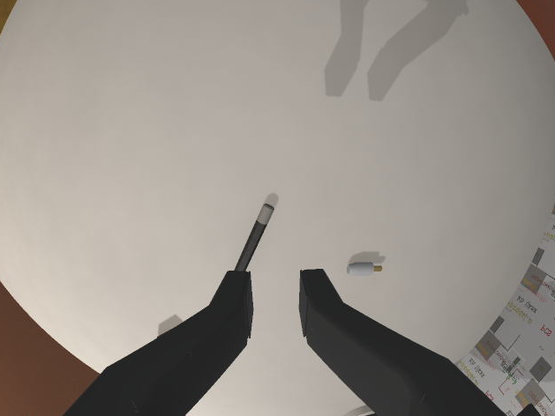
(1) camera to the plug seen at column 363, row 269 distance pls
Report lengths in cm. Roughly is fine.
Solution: 18 centimetres, roughly.
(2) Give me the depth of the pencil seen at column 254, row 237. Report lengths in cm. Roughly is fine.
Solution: Maybe 17 centimetres.
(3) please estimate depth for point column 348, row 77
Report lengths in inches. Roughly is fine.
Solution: It's about 6 inches away.
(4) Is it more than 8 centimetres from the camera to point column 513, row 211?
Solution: Yes.
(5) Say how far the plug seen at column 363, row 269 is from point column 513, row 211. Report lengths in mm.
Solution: That's roughly 251 millimetres.
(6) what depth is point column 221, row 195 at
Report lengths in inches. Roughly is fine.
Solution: The camera is 7 inches from point column 221, row 195.
